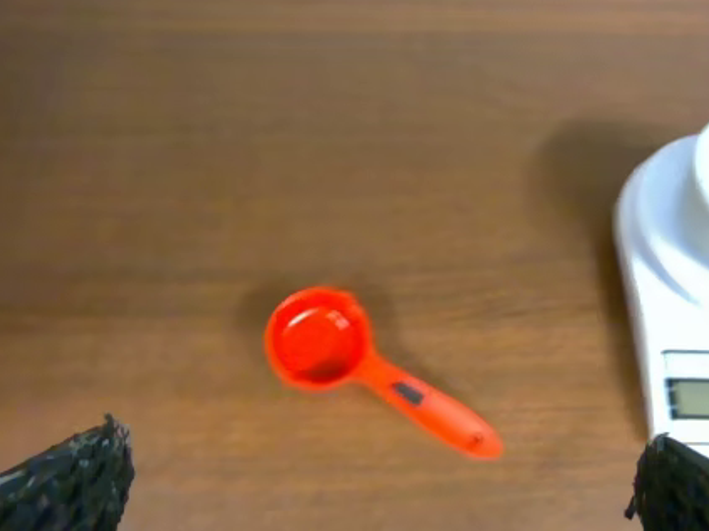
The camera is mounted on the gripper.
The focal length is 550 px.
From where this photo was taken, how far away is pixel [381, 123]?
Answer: approximately 42.7 cm
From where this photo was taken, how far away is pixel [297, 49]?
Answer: approximately 46.6 cm
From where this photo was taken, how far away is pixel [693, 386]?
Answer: approximately 30.8 cm
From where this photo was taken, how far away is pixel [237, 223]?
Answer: approximately 38.7 cm
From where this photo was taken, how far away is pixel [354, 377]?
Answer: approximately 31.4 cm
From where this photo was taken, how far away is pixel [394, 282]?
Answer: approximately 36.4 cm
